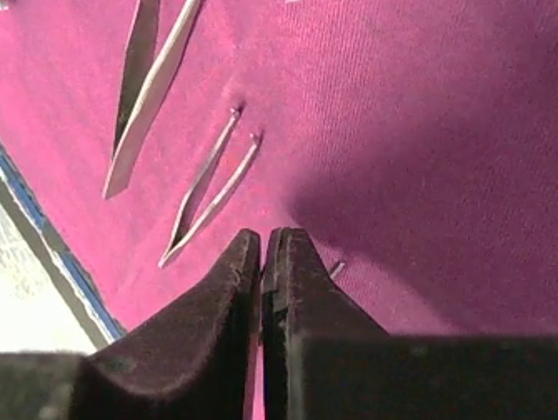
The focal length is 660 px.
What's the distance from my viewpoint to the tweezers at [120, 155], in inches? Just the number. 8.3
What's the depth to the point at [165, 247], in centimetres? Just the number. 23.1
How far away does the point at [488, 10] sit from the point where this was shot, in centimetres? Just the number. 9.6
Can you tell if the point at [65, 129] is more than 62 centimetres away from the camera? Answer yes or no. No.
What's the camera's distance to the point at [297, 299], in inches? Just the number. 3.9
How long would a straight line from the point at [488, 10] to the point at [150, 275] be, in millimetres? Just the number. 191
